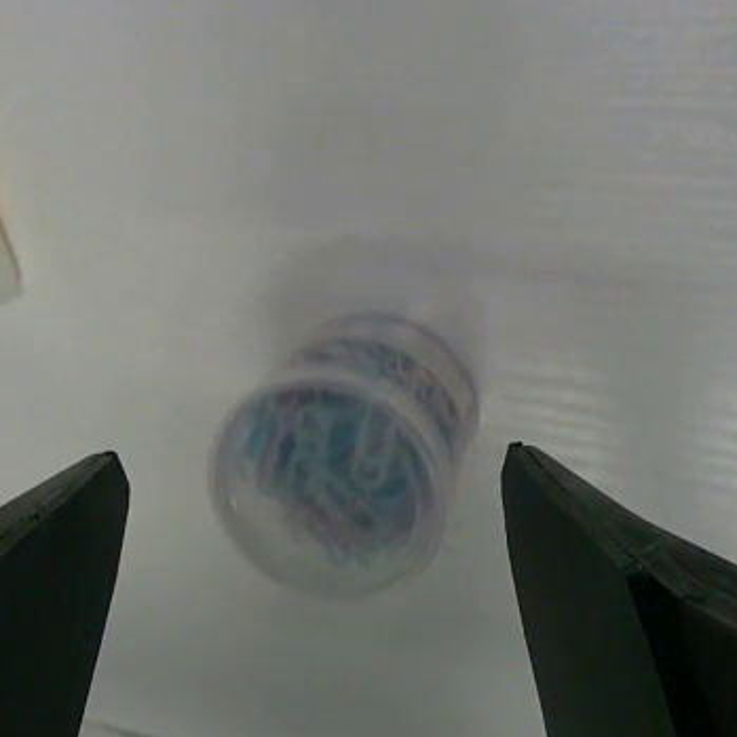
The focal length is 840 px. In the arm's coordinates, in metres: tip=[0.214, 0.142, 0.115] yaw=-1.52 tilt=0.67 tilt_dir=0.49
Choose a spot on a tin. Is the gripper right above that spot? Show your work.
Tin: at (343, 450)
Spot straight below the gripper: (400, 371)
Offset right in the image ≈ -0.011 m
Offset up in the image ≈ -0.017 m
Image right, in the arm's axes = (cos(yaw), sin(yaw)) = (cos(-1.52), sin(-1.52)) = (0.051, -0.999)
Image up, in the arm's axes = (-sin(yaw), cos(yaw)) = (0.999, 0.051)
Move = offset right × image right + offset up × image up = -0.011 × (0.051, -0.999) + (-0.017) × (0.999, 0.051) = (-0.018, 0.010) m
Goal = tip + move = (0.214, 0.142) + (-0.018, 0.010) = (0.196, 0.152) m
Distance to move = √((-0.018)² + 0.010²) = 0.021 m
Lined up (within 0.02 m)? 0.021 ≥ 0.02, so no
